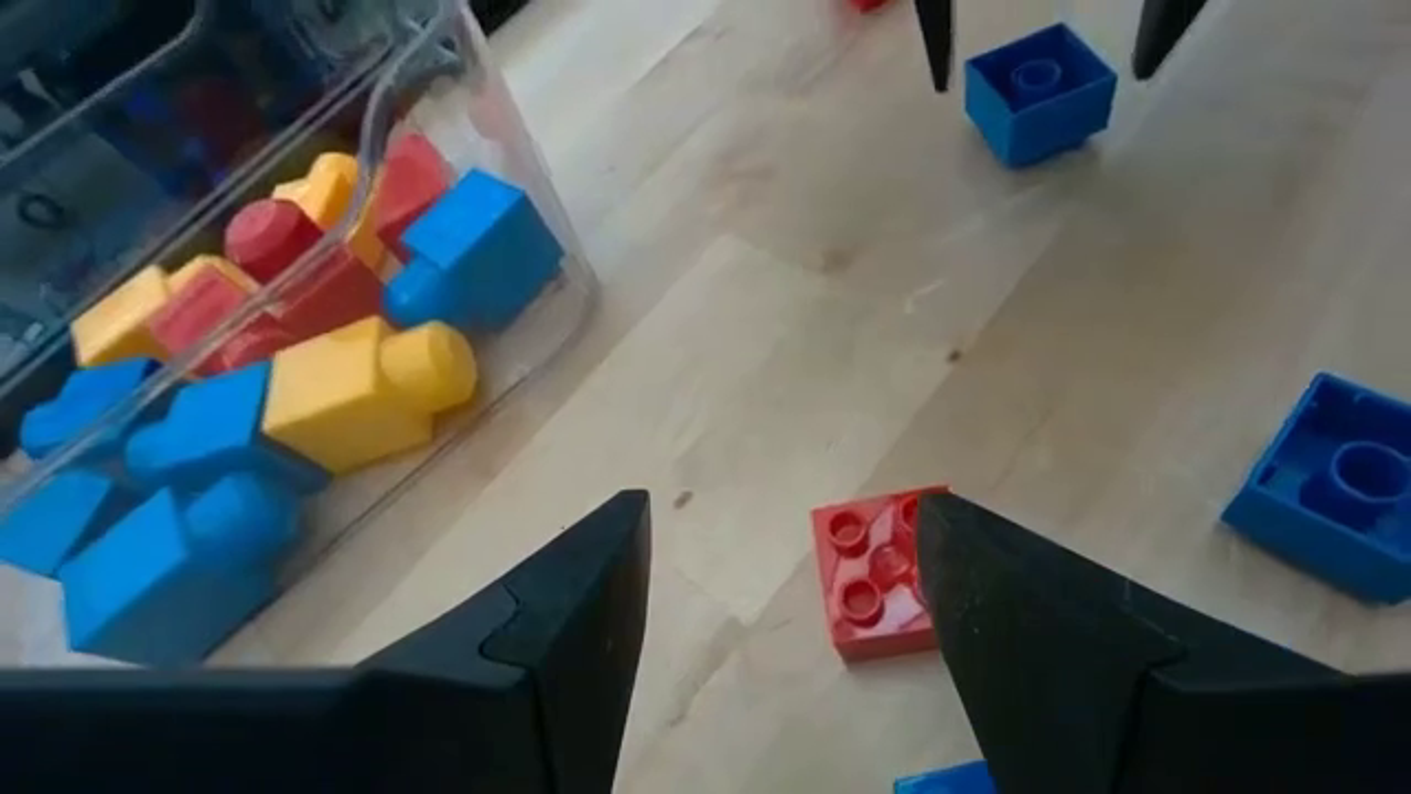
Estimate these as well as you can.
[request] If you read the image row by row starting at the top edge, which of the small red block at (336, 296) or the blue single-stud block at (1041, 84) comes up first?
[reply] The blue single-stud block.
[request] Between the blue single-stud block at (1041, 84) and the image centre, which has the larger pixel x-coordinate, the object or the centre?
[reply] The object.
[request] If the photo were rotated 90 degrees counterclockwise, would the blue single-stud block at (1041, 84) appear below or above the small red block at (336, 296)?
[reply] Above.
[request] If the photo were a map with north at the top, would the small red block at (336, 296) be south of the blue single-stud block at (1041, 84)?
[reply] Yes.
